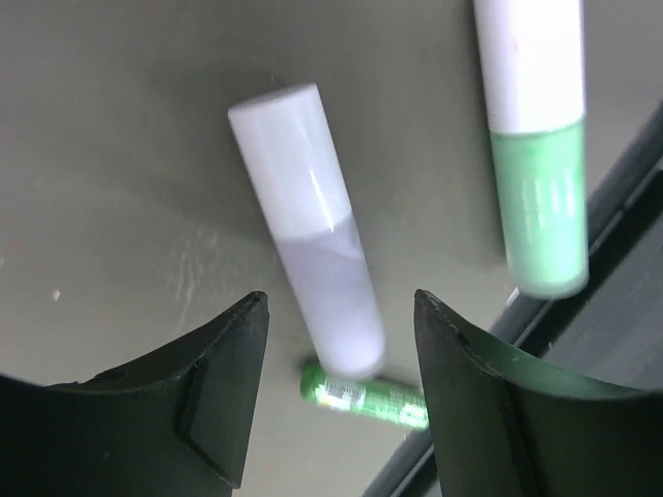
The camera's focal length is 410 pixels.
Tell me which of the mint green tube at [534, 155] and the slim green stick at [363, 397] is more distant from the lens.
slim green stick
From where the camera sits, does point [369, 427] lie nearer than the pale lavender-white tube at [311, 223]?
no
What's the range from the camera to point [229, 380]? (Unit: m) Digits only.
0.101
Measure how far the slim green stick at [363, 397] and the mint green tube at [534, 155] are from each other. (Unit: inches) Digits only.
5.1
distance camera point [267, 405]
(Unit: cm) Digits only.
21.0
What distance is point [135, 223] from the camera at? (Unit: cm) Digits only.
15.7
